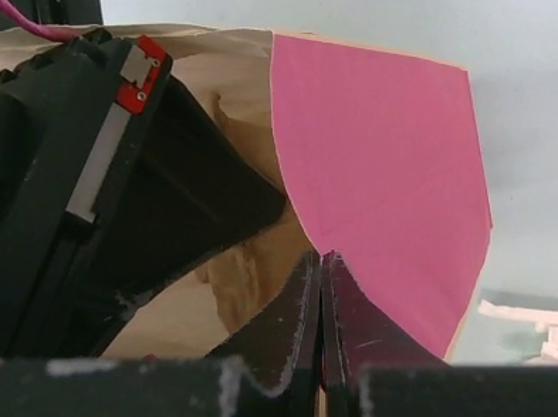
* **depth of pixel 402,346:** 0.084 m
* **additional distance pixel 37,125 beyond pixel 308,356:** 0.045 m
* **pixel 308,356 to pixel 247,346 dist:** 0.010 m
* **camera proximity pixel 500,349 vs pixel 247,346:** Pixel 247,346
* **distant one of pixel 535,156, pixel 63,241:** Pixel 535,156
